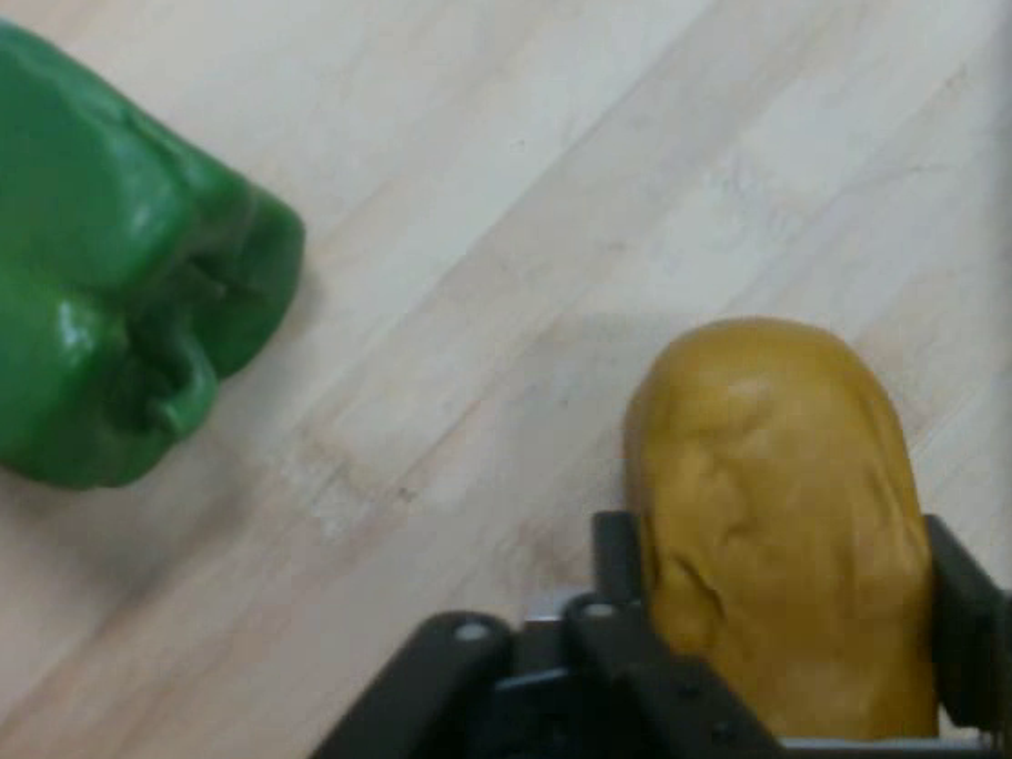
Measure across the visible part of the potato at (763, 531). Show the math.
True span ~ 4.2 cm
Opposite edges: (641, 538), (923, 523)
Span in pixels = sqrt((923 - 641)**2 + (538 - 523)**2) = 282 px
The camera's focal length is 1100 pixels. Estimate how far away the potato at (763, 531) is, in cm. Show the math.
Depth = focal length * true span / span in pixels = 1100 * 4.2 / 282 = 16.4 cm
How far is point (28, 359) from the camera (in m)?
0.173
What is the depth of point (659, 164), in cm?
24.2
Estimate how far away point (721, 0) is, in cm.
24.6
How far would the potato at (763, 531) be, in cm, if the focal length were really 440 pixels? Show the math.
Depth = focal length * true span / span in pixels = 440 * 4.2 / 282 = 6.6 cm
